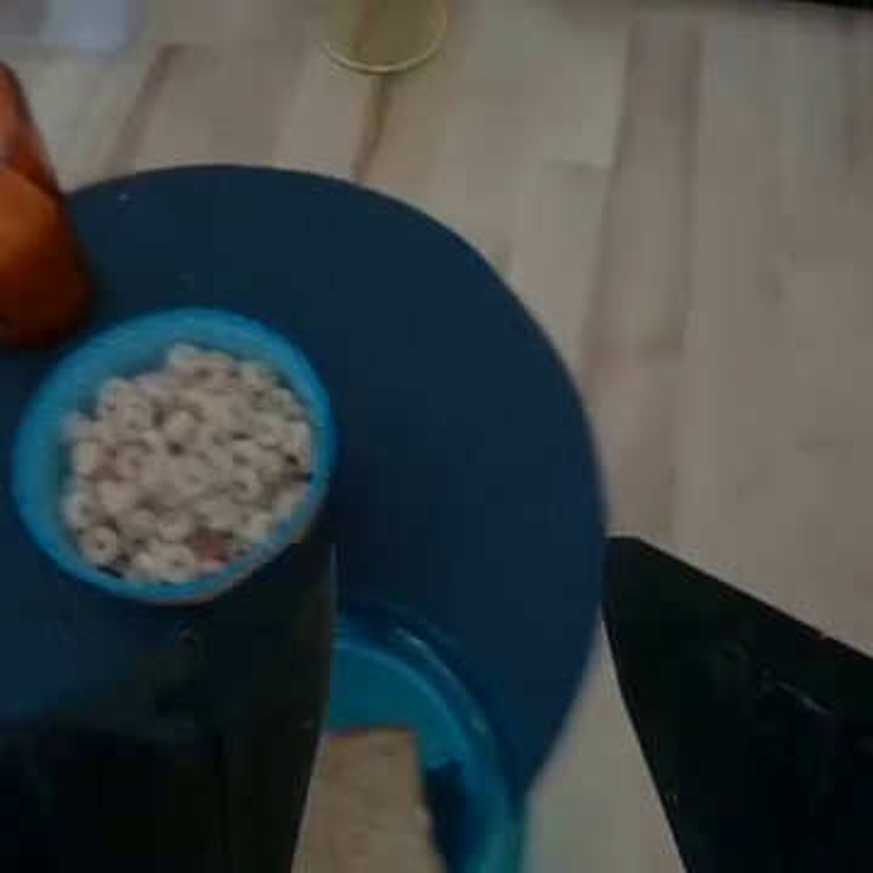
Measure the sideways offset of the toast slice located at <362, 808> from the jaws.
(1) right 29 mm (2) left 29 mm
2

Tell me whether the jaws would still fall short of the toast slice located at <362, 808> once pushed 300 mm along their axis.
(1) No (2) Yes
1

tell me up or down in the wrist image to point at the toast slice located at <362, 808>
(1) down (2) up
1

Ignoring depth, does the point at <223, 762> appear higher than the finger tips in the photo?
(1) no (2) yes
1

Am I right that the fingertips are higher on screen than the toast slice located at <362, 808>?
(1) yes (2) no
1

